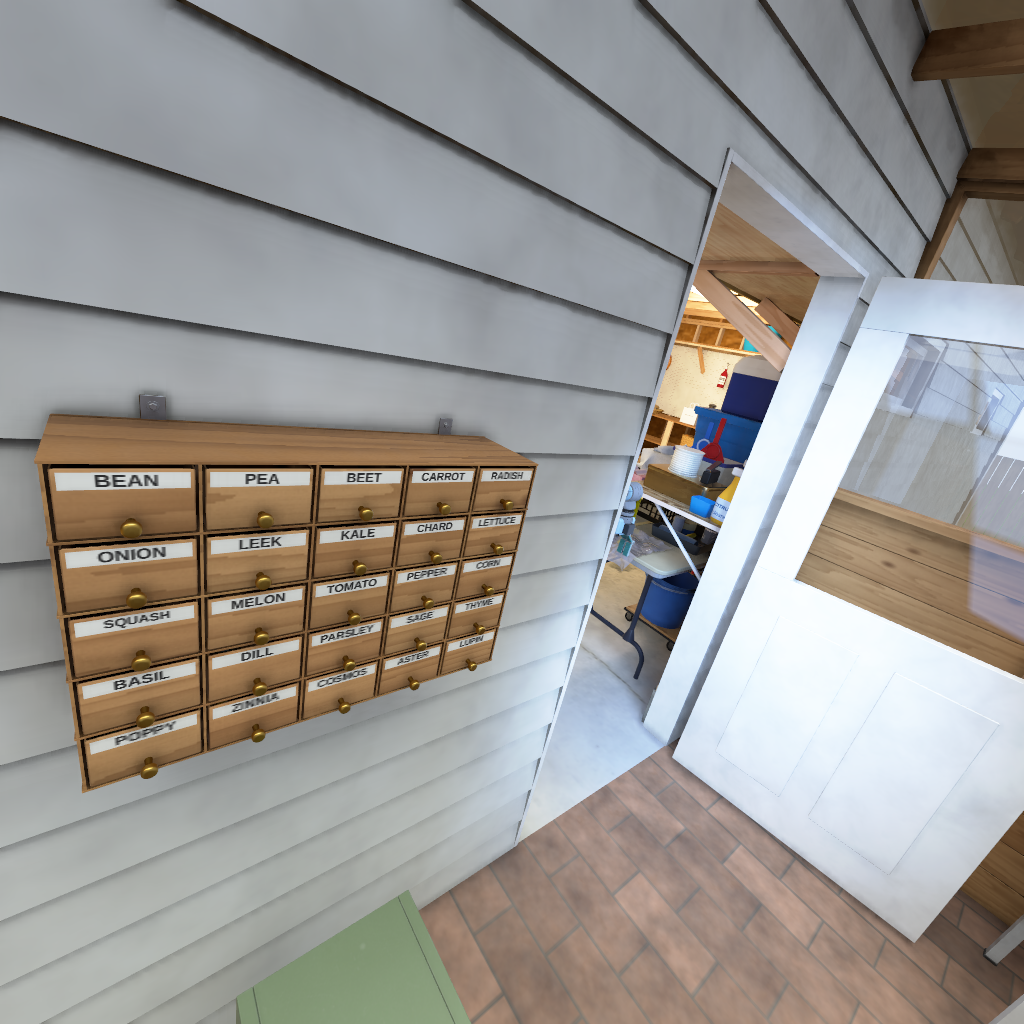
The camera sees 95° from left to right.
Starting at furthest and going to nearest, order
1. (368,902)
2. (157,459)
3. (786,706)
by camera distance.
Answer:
(786,706), (368,902), (157,459)

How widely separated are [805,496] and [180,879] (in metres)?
1.939

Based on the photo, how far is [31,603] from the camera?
1.781ft

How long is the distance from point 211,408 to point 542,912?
1.675m

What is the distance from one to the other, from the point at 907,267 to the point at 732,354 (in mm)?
5961

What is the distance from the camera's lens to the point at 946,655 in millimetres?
1440

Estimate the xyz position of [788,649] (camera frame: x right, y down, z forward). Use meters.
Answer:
(1.023, 0.509, 1.736)

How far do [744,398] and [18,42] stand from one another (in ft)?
8.835

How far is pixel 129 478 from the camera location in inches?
16.65

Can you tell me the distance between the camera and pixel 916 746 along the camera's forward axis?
1.512 m

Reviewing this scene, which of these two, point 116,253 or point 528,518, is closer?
point 116,253

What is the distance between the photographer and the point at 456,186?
645mm

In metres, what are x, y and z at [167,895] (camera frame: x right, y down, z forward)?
(-0.599, 0.666, 0.816)

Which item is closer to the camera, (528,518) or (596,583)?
(528,518)

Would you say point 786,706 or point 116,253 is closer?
point 116,253

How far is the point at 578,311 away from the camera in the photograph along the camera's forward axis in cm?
86.6

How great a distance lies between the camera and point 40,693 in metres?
0.585

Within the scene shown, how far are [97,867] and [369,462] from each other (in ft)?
2.542

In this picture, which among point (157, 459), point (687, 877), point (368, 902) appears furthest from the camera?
point (687, 877)

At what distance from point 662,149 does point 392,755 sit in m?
1.304

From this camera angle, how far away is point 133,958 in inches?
32.53

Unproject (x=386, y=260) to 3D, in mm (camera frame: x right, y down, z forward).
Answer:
(-169, -338, 631)

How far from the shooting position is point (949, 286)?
1345 millimetres
